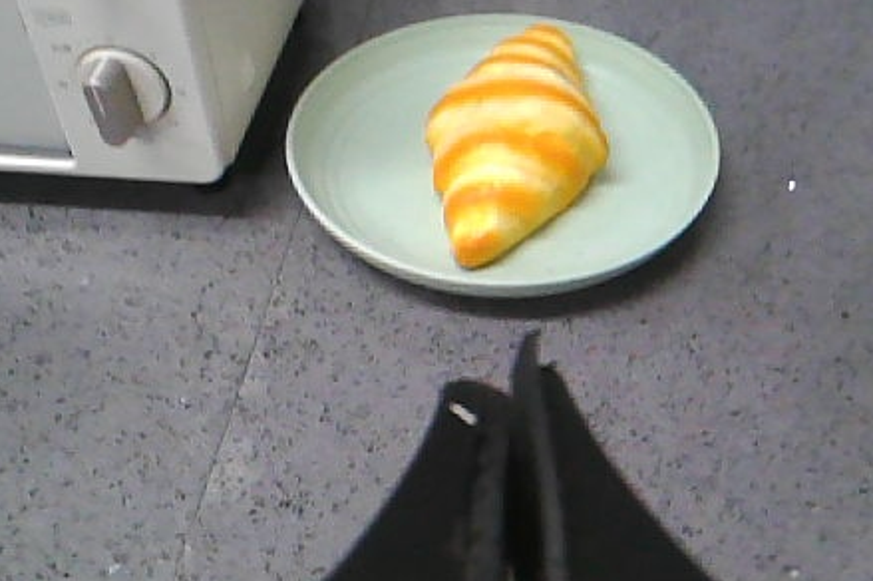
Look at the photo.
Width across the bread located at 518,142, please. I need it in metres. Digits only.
0.075
